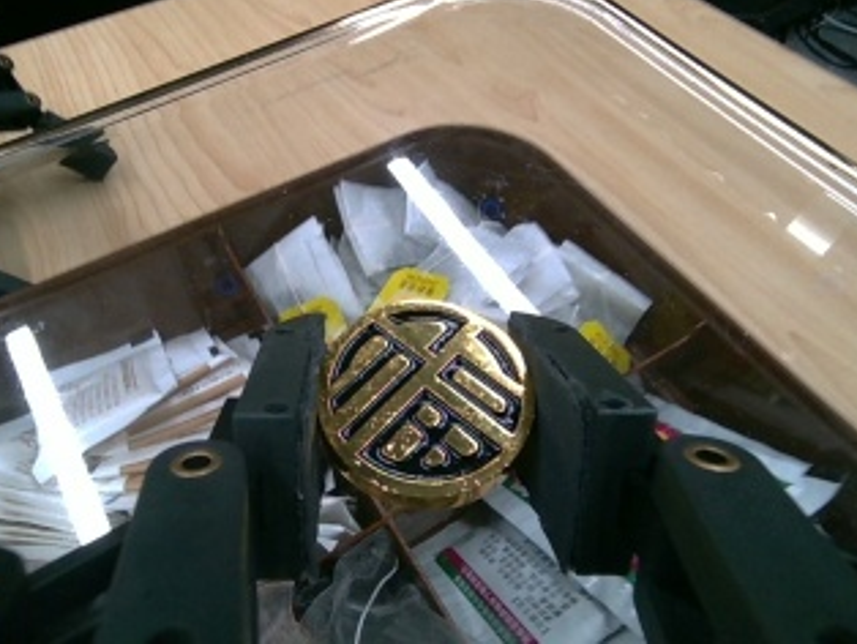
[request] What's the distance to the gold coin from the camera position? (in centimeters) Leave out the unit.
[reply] 8.8
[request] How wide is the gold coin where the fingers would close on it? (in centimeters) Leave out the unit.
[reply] 3.1
